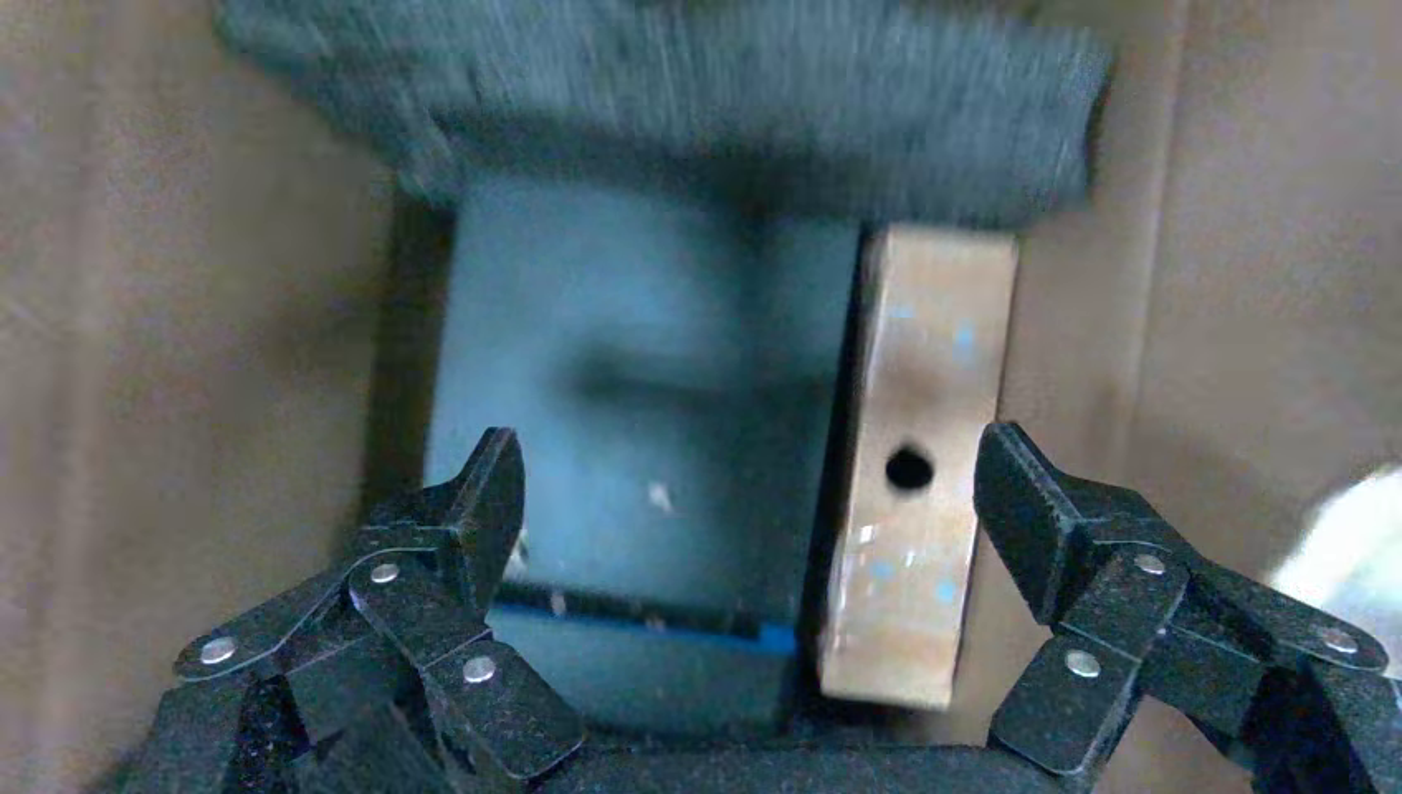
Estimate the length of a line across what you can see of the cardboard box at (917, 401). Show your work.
Physical size ≈ 18.7 cm
Edges: (870, 702), (945, 231)
Size in pixels = √((945 − 870)² + (702 − 231)²) = 477 px
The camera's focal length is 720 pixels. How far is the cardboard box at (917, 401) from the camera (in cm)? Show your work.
Distance from the camera = focal length × physical size ÷ size in pixels = 720 × 18.7 ÷ 477 = 28.2 cm
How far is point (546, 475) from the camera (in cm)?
30.7
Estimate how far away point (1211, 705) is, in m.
0.10
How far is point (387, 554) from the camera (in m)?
0.10
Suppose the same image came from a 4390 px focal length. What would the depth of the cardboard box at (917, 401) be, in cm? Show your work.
Distance from the camera = focal length × physical size ÷ size in pixels = 4390 × 18.7 ÷ 477 = 172.1 cm
